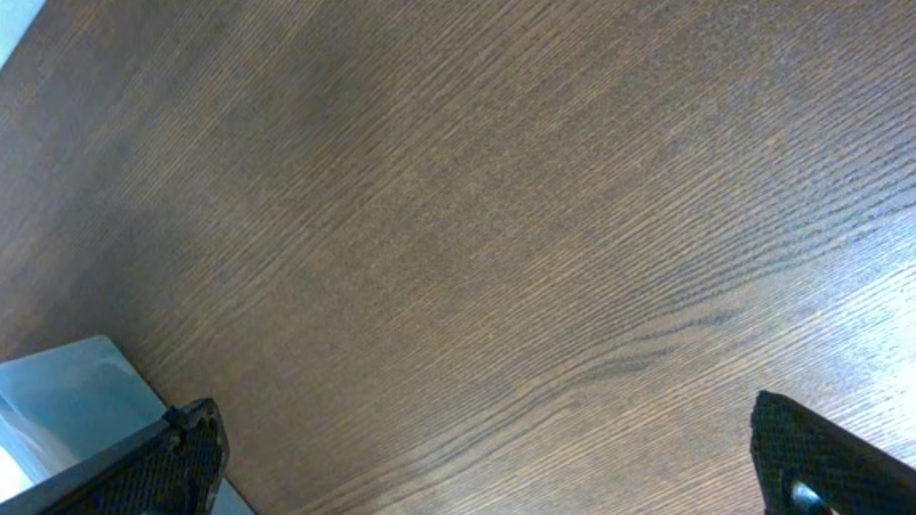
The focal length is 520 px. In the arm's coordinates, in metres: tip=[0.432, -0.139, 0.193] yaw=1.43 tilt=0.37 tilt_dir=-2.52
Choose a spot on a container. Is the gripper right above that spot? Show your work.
Container: pixel (58, 400)
Going straight down, the gripper lands at: (570, 244)
Offset right in the picture ≈ -0.314 m
Offset up in the picture ≈ -0.109 m
Picture right, in the arm's axes = (cos(yaw), sin(yaw)) = (cos(1.43), sin(1.43)) = (0.140, 0.990)
Picture up, in the arm's axes = (-sin(yaw), cos(yaw)) = (-0.990, 0.140)
Move = offset right × picture right + offset up × picture up = -0.314 × (0.140, 0.990) + (-0.109) × (-0.990, 0.140) = (0.064, -0.326) m
New position = tip + move = (0.432, -0.139) + (0.064, -0.326) = (0.496, -0.465) m
Distance to move = √(0.064² + (-0.326)²) = 0.332 m
Lined up (within 0.02 m)? 0.332 ≥ 0.02, so no
